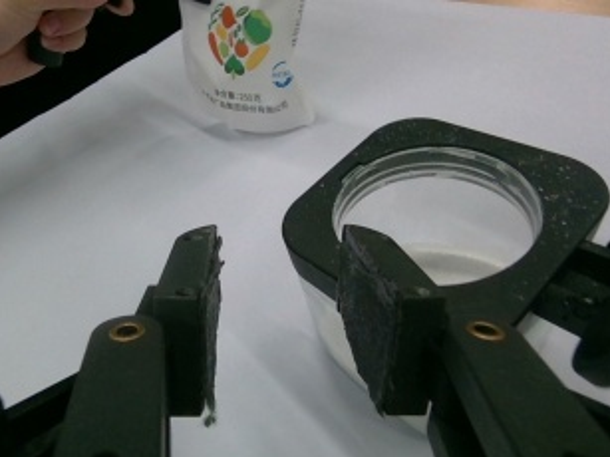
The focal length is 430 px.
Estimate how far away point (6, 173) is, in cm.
38.9
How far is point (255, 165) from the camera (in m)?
0.296
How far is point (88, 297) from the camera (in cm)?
25.7
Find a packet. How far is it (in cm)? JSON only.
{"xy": [239, 32], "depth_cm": 26.1}
